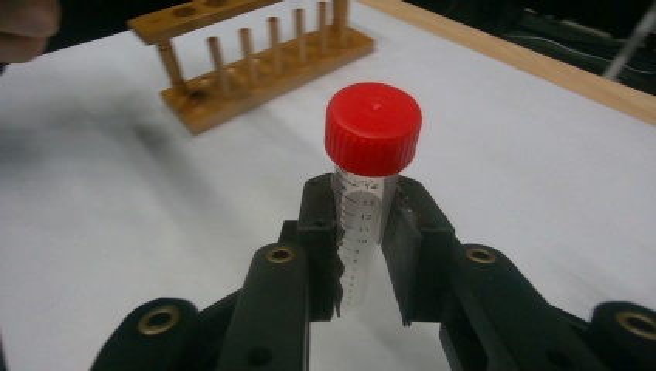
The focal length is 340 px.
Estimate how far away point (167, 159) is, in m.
0.289
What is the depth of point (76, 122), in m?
0.321
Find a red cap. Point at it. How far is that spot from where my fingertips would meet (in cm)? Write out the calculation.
Where the fingertips would meet: pixel (353, 211), depth ≈ 11.2 cm
Red cap: pixel (375, 112), depth ≈ 6.8 cm
Forward = object depth − fingertip depth = 6.8 − 11.2 = -4.4 cm
Right of the fingertips ≈ 0.1 cm
Down from the fingertips ≈ -2.3 cm
Distance = √(forward² + right² + down²) = √((-4.4)² + 0.1² + (-2.3)²) = 5.0 cm
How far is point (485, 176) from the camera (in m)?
0.276
